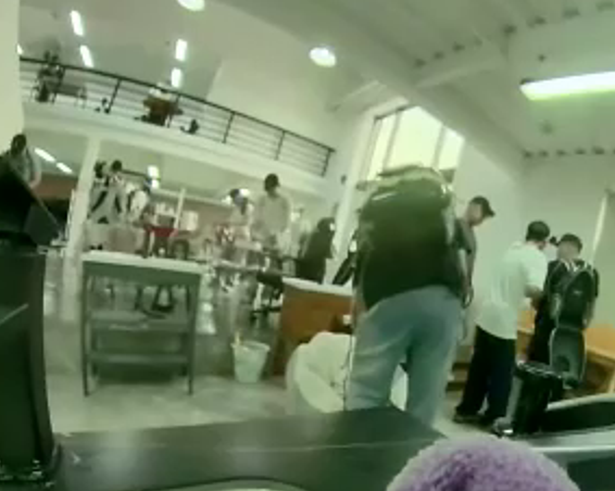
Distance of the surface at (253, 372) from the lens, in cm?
Estimated at 242.1 cm.
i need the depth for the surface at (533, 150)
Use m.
Around 3.626 m.
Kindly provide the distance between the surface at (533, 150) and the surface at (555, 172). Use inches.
16.4 in
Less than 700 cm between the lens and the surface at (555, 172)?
Yes.
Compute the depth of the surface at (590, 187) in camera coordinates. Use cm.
Estimated at 295.1 cm.
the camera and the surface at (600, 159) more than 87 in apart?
Yes.
